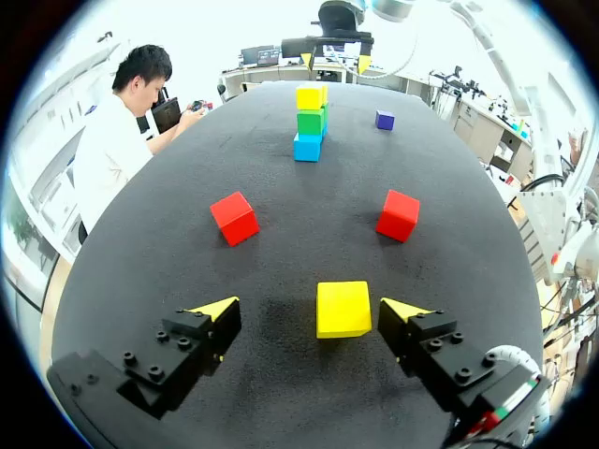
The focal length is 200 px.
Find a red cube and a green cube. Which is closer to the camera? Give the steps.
Red cube: pixel (234, 214), depth ≈ 15.0 cm
Green cube: pixel (311, 121), depth ≈ 21.8 cm
Compare the depths: 15.0 < 21.8
Closer to the camera: red cube
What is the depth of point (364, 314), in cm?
10.1
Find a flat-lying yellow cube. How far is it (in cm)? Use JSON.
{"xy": [342, 301], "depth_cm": 10.8}
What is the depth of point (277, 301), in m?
0.135
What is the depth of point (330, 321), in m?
0.100
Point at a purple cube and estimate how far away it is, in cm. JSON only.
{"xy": [386, 119], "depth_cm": 30.8}
